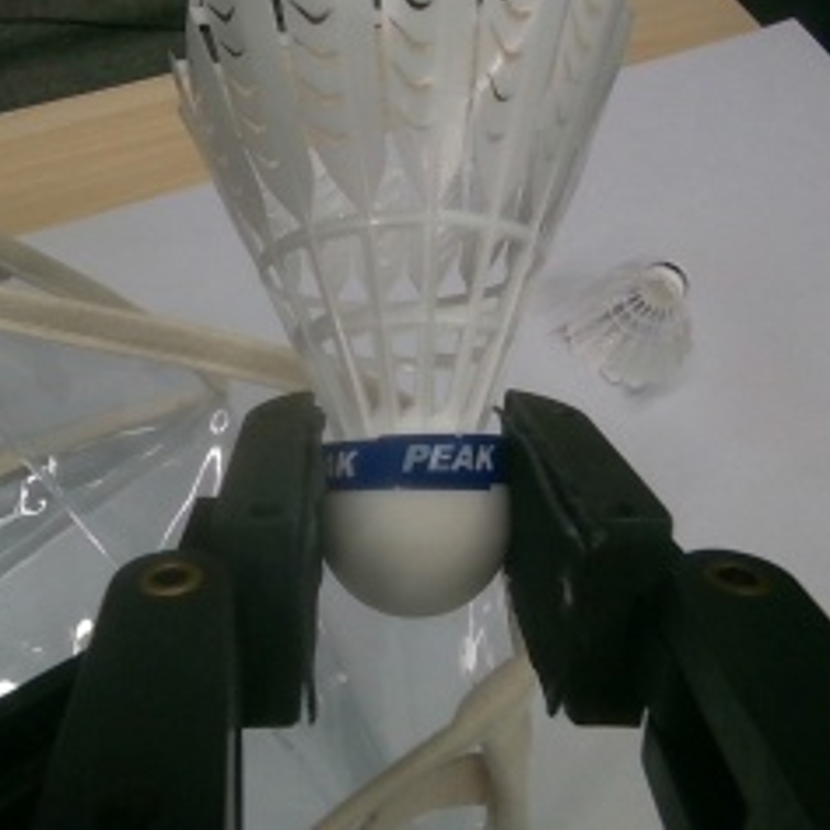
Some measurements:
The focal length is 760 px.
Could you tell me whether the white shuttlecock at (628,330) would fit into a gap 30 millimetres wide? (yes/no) no
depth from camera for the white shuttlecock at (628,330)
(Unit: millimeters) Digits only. 418
